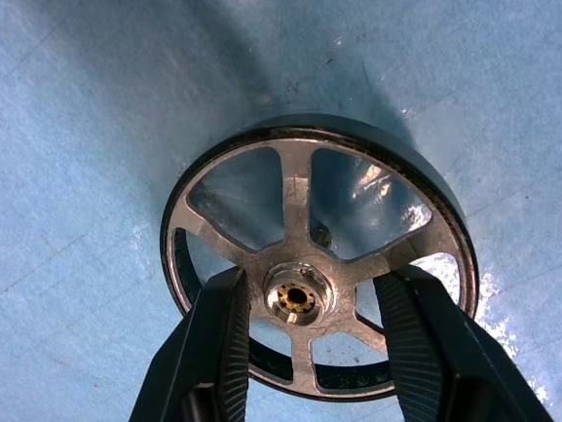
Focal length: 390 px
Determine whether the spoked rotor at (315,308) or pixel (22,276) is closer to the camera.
the spoked rotor at (315,308)

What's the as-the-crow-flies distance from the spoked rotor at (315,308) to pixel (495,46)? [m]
0.079 metres

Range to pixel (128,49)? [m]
0.099 metres

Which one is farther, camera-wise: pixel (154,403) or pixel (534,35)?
pixel (534,35)

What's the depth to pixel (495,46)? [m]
0.095 metres

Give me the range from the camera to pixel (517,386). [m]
0.062 metres

